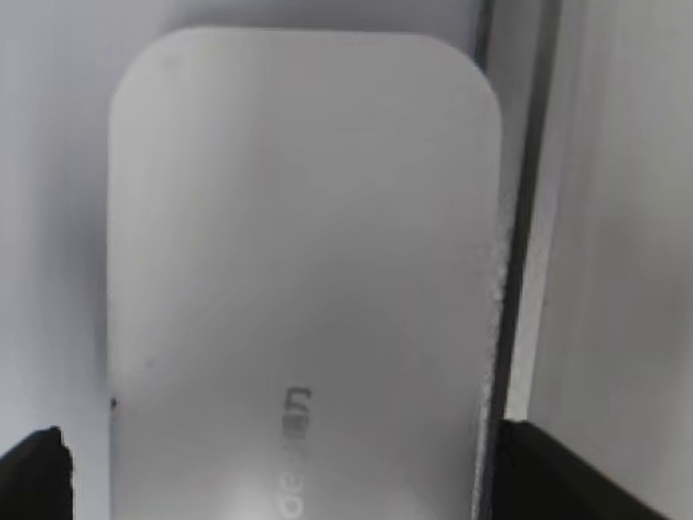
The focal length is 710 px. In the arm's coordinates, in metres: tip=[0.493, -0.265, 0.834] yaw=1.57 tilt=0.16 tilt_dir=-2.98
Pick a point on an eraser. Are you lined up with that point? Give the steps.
Eraser: at (303, 377)
Going straight down, the gripper lands at: (278, 472)
Gap right in the image ≈ 0.004 m
Gap up in the image ≈ 0.017 m
Image right, in the arm's axes = (cos(yaw), sin(yaw)) = (cos(1.57), sin(1.57)) = (0.001, 1.000)
Image up, in the arm's axes = (-sin(yaw), cos(yaw)) = (-1.000, 0.001)
Move = gap right × image right + gap up × image up = 0.004 × (0.001, 1.000) + 0.017 × (-1.000, 0.001) = (-0.017, 0.004) m
Goal = tip + move = (0.493, -0.265) + (-0.017, 0.004) = (0.476, -0.261) m
Distance to move = √((-0.017)² + 0.004²) = 0.017 m
Lined up (within 0.02 m)? 0.017 < 0.02, so yes
